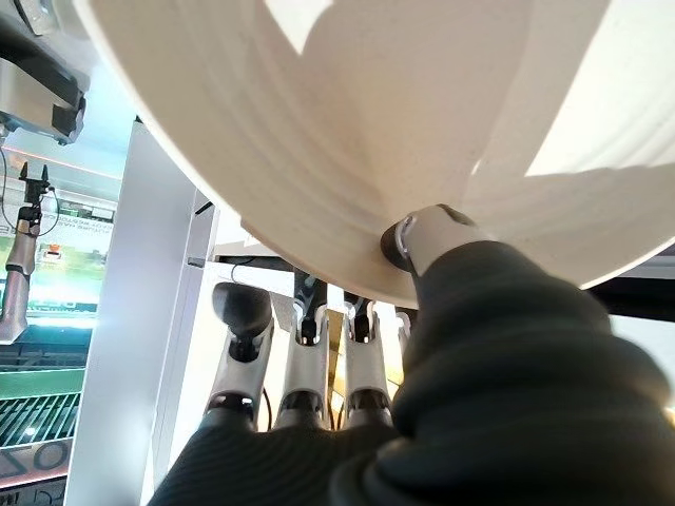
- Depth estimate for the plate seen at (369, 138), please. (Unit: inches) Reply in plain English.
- The plate seen at (369, 138) lies at roughly 4.9 in from the camera.
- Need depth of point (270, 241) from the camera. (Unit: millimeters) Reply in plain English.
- From where the picture was taken, point (270, 241) is about 98 mm away.
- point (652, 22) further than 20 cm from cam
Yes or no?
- no
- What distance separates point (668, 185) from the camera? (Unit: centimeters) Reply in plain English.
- In this image, the depth of point (668, 185) is roughly 11.2 cm.
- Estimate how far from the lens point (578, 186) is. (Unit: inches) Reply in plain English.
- Point (578, 186) is at a depth of 4.9 in.
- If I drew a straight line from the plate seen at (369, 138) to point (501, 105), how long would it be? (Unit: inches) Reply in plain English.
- The distance separating the plate seen at (369, 138) and point (501, 105) is roughly 2.1 in.
